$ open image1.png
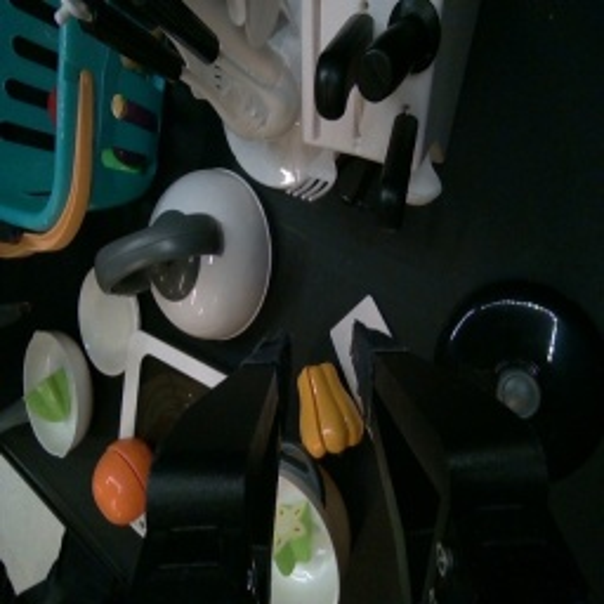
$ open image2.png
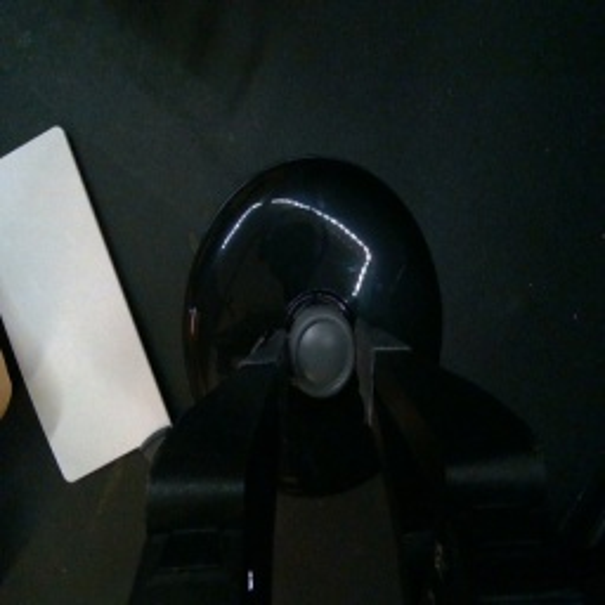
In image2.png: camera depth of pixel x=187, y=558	68 millimeters
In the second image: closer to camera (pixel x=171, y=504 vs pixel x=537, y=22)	Pixel x=171, y=504
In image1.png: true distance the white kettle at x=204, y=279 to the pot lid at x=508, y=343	223 millimeters
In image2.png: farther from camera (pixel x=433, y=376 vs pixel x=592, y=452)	Pixel x=592, y=452
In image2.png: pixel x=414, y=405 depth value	86 millimeters
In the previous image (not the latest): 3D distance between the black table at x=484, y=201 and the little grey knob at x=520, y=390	100 millimeters
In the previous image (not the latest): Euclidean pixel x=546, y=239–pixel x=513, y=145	53 millimeters
